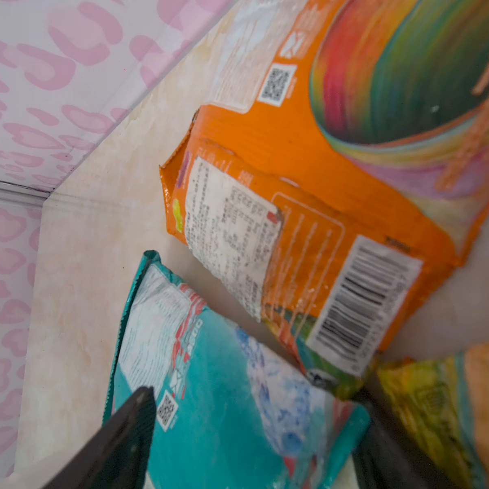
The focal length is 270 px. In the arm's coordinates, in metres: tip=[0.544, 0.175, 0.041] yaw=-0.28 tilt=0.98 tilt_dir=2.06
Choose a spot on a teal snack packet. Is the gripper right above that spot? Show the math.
Teal snack packet: pixel (249, 428)
Going straight down, the gripper lands at: (245, 402)
Error right in the picture: about 0.004 m
Error up in the picture: about -0.006 m
Picture right, in the arm's axes = (cos(yaw), sin(yaw)) = (cos(-0.28), sin(-0.28)) = (0.961, -0.276)
Picture up, in the arm's axes = (-sin(yaw), cos(yaw)) = (0.276, 0.961)
Move = error right * picture right + error up * picture up = 0.004 * (0.961, -0.276) + (-0.006) * (0.276, 0.961) = (0.002, -0.007) m
Target = tip + move = (0.544, 0.175) + (0.002, -0.007) = (0.546, 0.168) m
Length of the move = sqrt(0.002^2 + (-0.007)^2) = 0.007 m
Lined up (within 0.02 m)? 0.007 < 0.02, so yes
